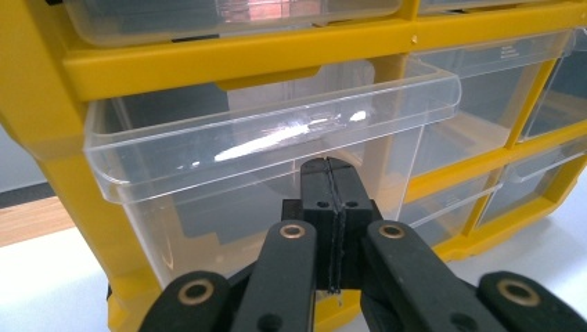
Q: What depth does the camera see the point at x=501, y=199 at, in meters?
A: 0.275 m.
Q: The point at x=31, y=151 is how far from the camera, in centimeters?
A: 8.0 cm.
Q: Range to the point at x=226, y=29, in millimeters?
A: 97 mm.
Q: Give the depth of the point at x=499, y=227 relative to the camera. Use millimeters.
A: 283 mm.
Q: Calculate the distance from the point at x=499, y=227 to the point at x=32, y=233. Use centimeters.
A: 47.4 cm.
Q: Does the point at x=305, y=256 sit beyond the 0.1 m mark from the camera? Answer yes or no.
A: No.
